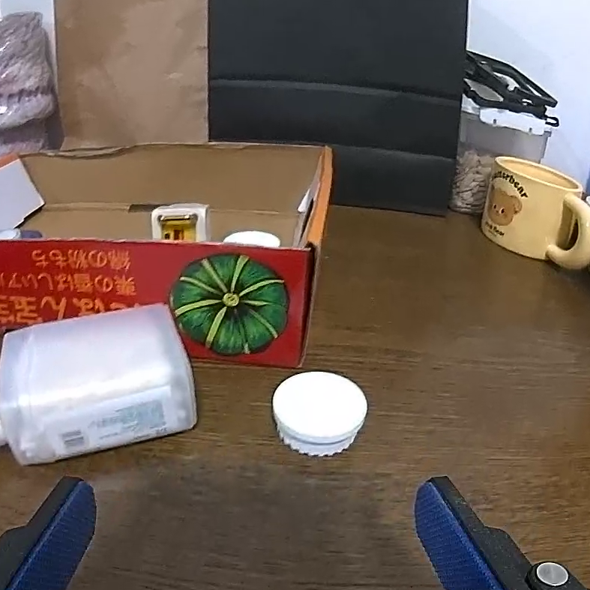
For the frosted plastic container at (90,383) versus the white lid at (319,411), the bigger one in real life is the frosted plastic container.
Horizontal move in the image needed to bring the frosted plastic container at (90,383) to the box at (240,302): right.
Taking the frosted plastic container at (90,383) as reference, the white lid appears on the right side in the photo.
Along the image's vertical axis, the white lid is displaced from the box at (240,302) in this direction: down.
